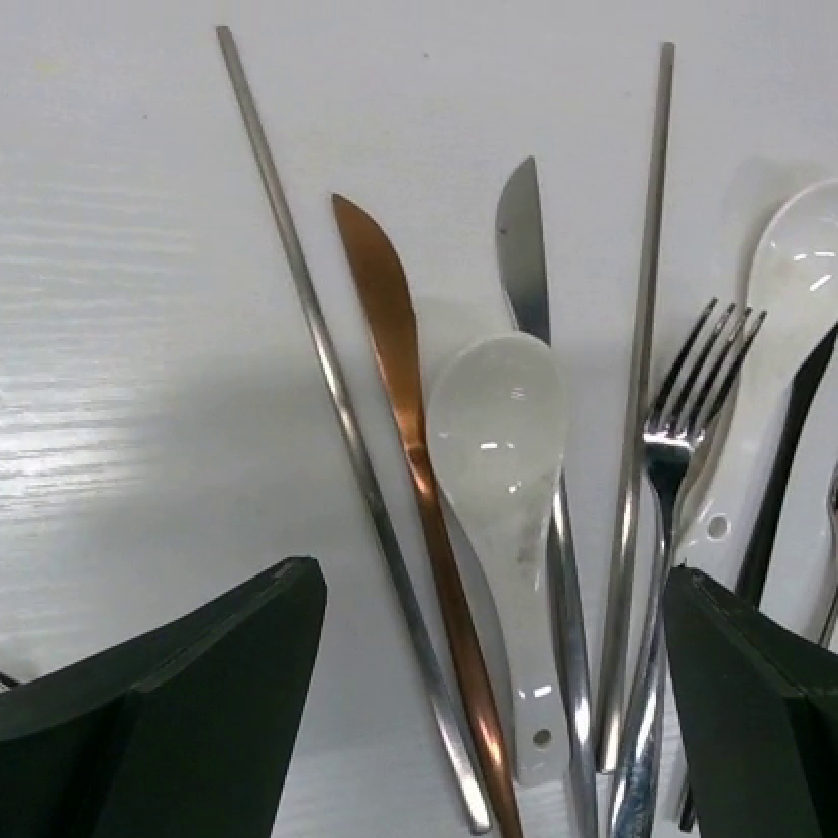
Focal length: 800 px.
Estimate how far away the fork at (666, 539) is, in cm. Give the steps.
Actual span ≈ 16.2 cm
Endpoints: (609, 803), (715, 319)
Span in pixels = √((715 − 609)² + (803 − 319)²) = 495 px
Depth = focal length × actual span ÷ span in pixels = 800 × 16.2 ÷ 495 = 26.2 cm
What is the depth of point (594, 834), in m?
0.250
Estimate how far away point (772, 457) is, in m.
0.274
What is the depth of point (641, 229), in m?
0.251
